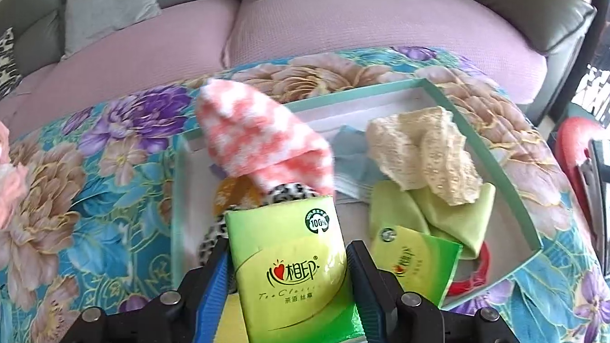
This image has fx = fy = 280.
Question: Please compute the straight-line distance between the pink-and-white cloth located at (253, 136) and the tray located at (511, 236). (Unit: centimeters)
Answer: 23.1 cm

Question: 3 cm wide hole, the pink-and-white cloth located at (253, 136) pass or not
Answer yes or no.
Answer: No

Question: the depth at the blue face mask? (Unit: centimeters)
Answer: 21.6 cm

Question: What is the real-world size of the pink-and-white cloth located at (253, 136) at its longest? (Unit: centimeters)
Answer: 11.6 cm

Question: Quick one: depth of the pink-and-white cloth located at (253, 136)? (Unit: centimeters)
Answer: 18.6 cm

